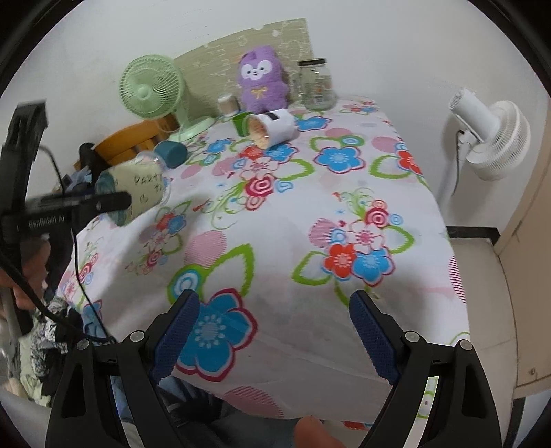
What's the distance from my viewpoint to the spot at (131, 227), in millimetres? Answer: 333 millimetres.
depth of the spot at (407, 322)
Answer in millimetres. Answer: 139 millimetres.
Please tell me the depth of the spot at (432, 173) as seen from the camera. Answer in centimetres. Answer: 64.0 centimetres.
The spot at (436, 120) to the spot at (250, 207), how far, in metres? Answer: 0.721 metres.
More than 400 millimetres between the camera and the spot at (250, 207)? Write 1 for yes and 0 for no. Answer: 0
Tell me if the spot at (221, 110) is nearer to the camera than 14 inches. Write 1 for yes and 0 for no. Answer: 0
